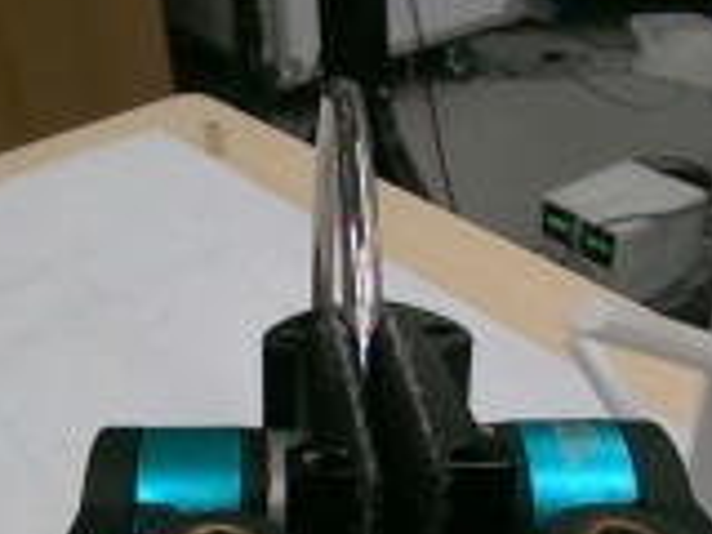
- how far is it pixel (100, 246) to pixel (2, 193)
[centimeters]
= 11.3
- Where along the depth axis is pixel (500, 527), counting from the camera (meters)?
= 0.082
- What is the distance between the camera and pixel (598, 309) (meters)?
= 0.159
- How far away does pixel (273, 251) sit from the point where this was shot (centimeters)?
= 52.1
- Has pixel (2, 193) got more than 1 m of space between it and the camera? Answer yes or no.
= no
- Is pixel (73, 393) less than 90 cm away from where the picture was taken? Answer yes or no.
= yes
